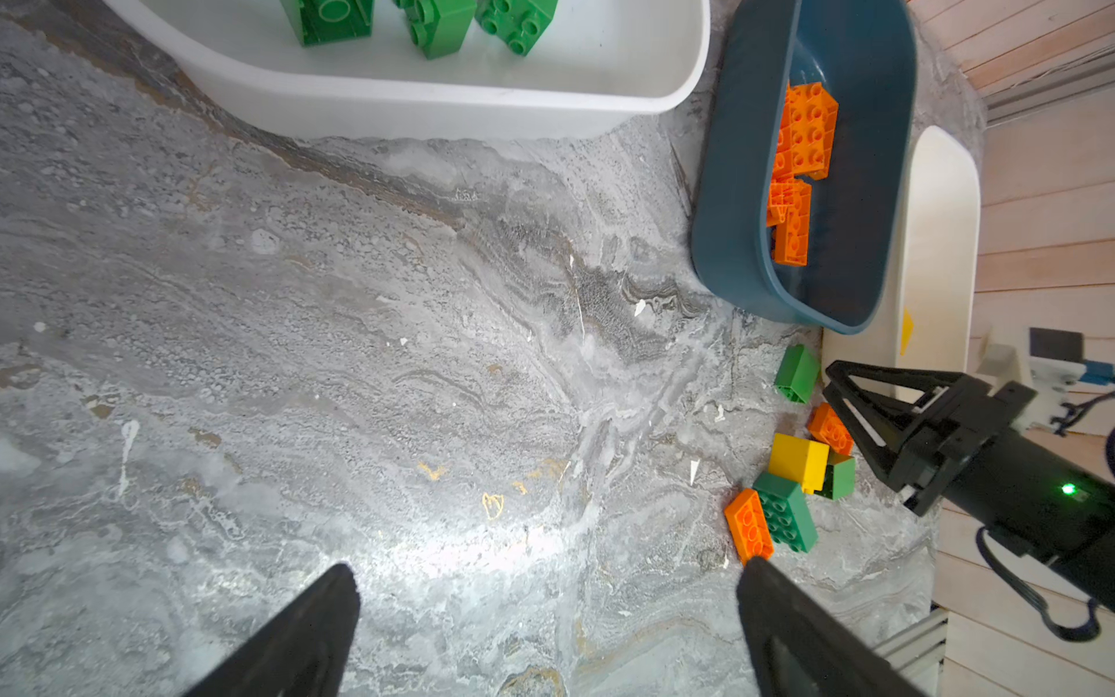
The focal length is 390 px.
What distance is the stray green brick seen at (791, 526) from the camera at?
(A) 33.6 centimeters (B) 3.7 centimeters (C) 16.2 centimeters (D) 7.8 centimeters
A

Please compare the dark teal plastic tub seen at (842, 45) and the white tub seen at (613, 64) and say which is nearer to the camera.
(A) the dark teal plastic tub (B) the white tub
B

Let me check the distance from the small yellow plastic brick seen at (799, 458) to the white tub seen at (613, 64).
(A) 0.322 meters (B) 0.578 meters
A

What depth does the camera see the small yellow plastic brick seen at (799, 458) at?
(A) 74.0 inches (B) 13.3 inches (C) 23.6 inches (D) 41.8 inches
B

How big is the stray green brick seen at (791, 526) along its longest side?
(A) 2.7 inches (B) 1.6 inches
A

